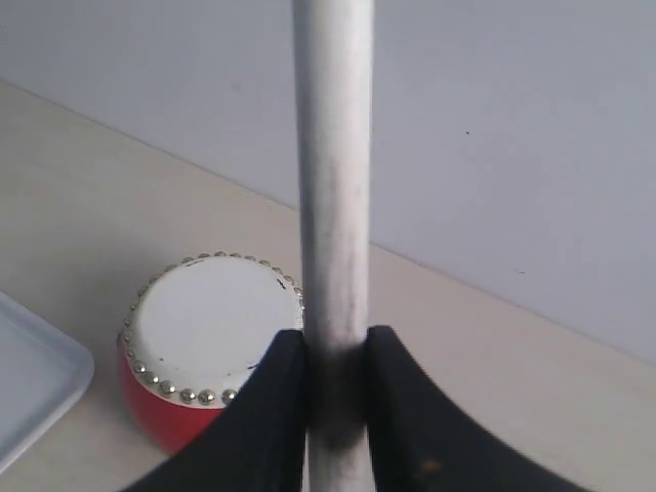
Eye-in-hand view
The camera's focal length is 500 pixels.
**Question:** I'd like the distance from the camera to the spot at (653, 322). Use m.
**Answer:** About 0.443 metres.

**Question:** Please tell me whether the spot at (350, 237) or the spot at (140, 139) is farther from the camera.
**Answer:** Looks like the spot at (140, 139).

**Question:** What distance is the spot at (433, 73) from the camera at? Use m.
**Answer:** 0.400 metres.

**Question:** Give me the range from the camera to the spot at (204, 23). Use m.
**Answer:** That's 0.481 metres.

